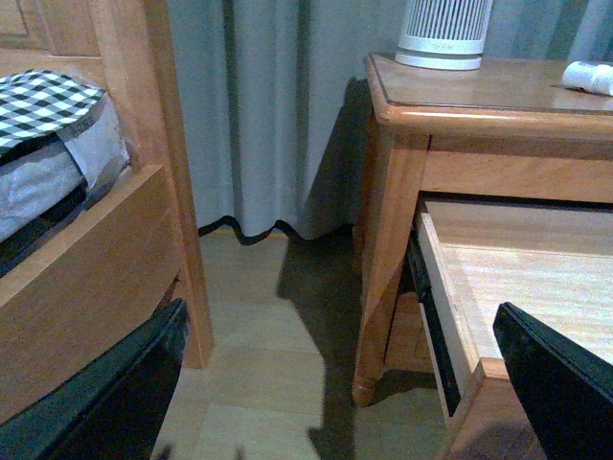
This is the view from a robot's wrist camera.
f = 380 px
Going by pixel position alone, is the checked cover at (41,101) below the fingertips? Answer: No.
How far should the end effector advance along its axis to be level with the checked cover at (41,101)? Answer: 11.9 inches in the pointing direction.
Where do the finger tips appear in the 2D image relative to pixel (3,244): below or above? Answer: In the 2D image, the finger tips are below pixel (3,244).
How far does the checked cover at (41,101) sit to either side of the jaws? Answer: About 10.3 inches left.
